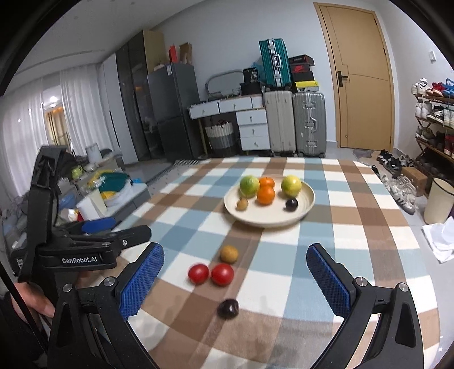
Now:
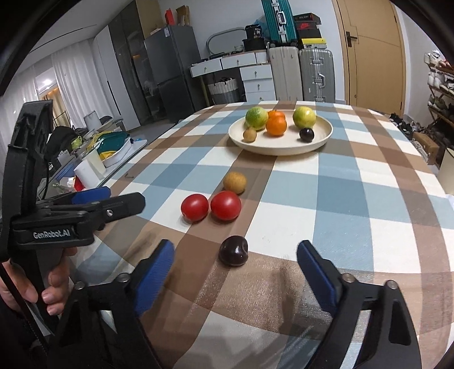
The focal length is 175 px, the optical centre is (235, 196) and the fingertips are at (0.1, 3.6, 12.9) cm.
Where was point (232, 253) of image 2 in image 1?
[227, 310]
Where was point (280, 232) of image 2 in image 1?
[262, 295]
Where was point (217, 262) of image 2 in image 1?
[216, 315]
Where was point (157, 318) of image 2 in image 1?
[171, 353]
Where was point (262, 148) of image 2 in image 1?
[251, 222]
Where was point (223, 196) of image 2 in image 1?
[220, 268]
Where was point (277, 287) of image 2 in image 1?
[260, 334]
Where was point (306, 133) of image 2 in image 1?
[291, 204]
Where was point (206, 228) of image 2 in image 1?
[207, 289]
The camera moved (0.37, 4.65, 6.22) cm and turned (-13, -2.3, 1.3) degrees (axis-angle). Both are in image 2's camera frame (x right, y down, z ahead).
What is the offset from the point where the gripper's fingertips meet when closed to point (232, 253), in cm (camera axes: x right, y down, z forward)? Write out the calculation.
Same point in image 1: (227, 310)
Lens distortion: too large to triangulate
Estimated depth ≈ 14.3 cm
Right of the camera = (x − centre x) × depth / focal length = (232 − 235) × 14.3 / 175 = -0.2 cm
Down from the camera = (y − centre y) × depth / focal length = (253 − 196) × 14.3 / 175 = 4.7 cm
Offset = (right, down, depth) − fingertips = (-0.2, 4.7, 14.3) − (0.1, 3.6, 12.9) = (-0.3, 1.1, 1.4) cm
Would closing now pinch that exact spot? maybe
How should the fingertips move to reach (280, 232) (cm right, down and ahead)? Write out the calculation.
Same point in image 1: (262, 295)
Lens distortion: too large to triangulate
Estimated depth ≈ 17.1 cm
Right of the camera ≈ 4.6 cm
Down from the camera ≈ 3.7 cm
Offset = (right, down, depth) − fingertips = (4.6, 3.7, 17.1) − (0.1, 3.6, 12.9) = (4.5, 0.1, 4.2) cm
Would closing now pinch that exact spot? no
